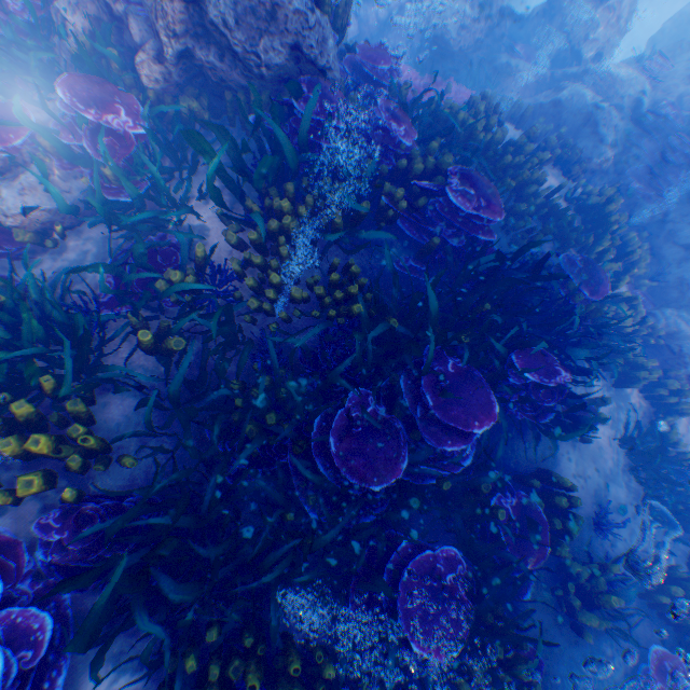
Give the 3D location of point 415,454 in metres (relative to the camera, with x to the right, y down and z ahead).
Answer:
(0.87, 1.35, 4.25)

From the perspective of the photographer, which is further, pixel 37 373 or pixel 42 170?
pixel 42 170

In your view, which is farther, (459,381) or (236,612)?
(459,381)

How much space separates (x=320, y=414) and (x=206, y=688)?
2.67 metres

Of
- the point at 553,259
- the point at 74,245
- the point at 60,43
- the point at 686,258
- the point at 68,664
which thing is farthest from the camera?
the point at 686,258

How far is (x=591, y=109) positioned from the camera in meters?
9.29

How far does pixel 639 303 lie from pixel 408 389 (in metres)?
7.22

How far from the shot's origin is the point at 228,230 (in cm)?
450

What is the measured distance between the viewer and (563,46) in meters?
11.7

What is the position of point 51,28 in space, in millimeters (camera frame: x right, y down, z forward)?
(-4451, -4794, 5227)

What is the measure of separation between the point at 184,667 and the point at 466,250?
230 inches

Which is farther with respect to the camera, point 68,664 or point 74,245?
point 74,245

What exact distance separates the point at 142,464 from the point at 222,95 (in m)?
5.41

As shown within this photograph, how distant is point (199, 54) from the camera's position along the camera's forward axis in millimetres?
4656

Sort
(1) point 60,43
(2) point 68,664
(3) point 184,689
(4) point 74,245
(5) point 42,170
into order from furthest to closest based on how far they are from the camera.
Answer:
(1) point 60,43
(4) point 74,245
(5) point 42,170
(3) point 184,689
(2) point 68,664

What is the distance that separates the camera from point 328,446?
13.3 ft

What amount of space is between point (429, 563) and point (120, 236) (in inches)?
228

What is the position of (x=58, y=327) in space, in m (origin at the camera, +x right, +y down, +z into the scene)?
(-3.20, -0.20, 3.85)

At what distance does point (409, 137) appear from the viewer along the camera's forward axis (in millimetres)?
5184

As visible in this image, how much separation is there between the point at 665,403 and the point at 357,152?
883cm

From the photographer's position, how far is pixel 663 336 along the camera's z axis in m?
8.16

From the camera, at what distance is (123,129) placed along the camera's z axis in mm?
4531

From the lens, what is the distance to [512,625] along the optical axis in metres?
4.04
